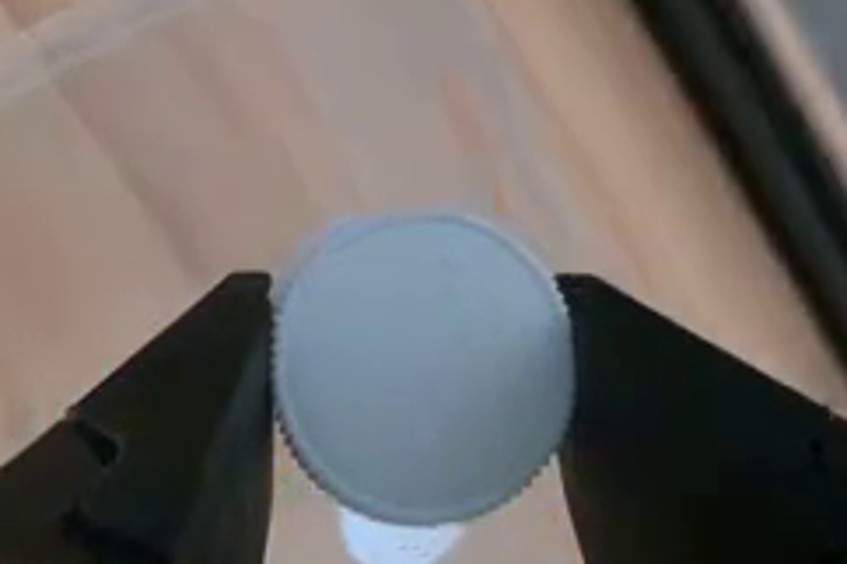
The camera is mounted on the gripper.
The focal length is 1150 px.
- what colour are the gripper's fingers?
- the gripper's fingers are black.
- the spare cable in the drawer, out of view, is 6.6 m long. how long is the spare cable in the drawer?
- 6.6 m
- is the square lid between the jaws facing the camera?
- the lid-like thing between the jaws is round, not square, and its flat face is toward the camera.
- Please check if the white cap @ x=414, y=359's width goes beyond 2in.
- Nope.
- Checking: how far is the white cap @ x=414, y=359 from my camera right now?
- Roughly 4in.
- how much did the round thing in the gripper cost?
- can't tell from the photo
